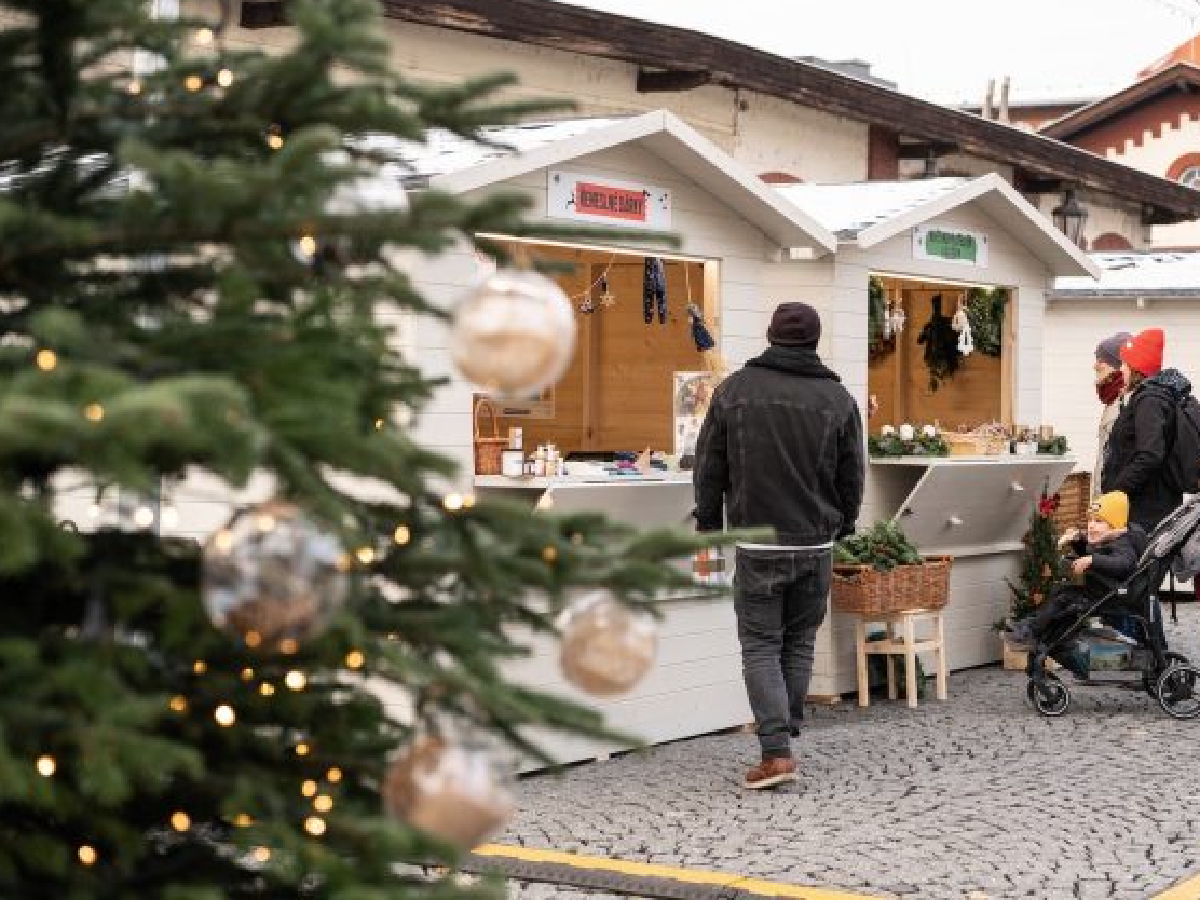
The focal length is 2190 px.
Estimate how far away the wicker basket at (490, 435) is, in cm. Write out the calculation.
Edges: (487, 397), (490, 475)
Real size ≈ 35.1 cm
Size in the image = √((490 - 487)² + (475 - 397)²) = 78 px
Depth = focal length × real size / size in the image = 2190 × 35.1 / 78 = 985.5 cm
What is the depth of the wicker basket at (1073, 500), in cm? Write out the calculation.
Edges: (1074, 470), (1071, 527)
Real size ≈ 36.1 cm
Size in the image = √((1074 - 1071)² + (527 - 470)²) = 57 px
Depth = focal length × real size / size in the image = 2190 × 36.1 / 57 = 1387.0 cm
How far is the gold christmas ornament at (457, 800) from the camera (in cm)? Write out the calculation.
Edges: (391, 761), (509, 820)
Real size ≈ 20.3 cm
Size in the image = √((509 - 391)² + (820 - 761)²) = 132 px
Depth = focal length × real size / size in the image = 2190 × 20.3 / 132 = 336.8 cm
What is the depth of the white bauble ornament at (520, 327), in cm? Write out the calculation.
Edges: (513, 269), (513, 401)
Real size ≈ 20.9 cm
Size in the image = 401 - 269 = 132 px
Depth = focal length × real size / size in the image = 2190 × 20.9 / 132 = 346.8 cm
